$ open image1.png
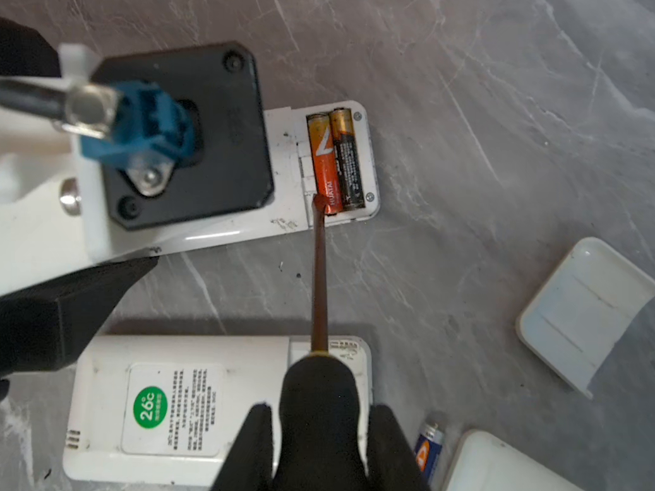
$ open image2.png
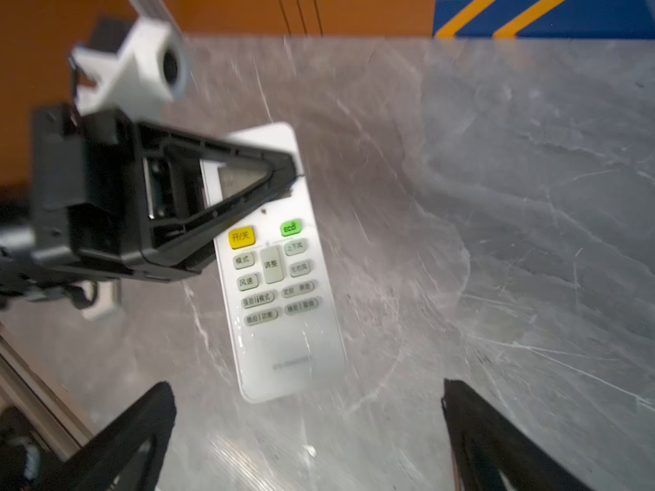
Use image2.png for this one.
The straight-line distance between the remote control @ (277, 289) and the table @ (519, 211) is 0.32 m.
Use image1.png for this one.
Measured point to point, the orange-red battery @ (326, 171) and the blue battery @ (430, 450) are 0.12 m apart.
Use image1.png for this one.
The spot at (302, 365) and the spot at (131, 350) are 0.13 m apart.
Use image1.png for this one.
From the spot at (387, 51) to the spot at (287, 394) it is 0.19 m.
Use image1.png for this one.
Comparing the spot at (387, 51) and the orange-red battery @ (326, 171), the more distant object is the spot at (387, 51).
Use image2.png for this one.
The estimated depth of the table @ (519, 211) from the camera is 0.33 m.
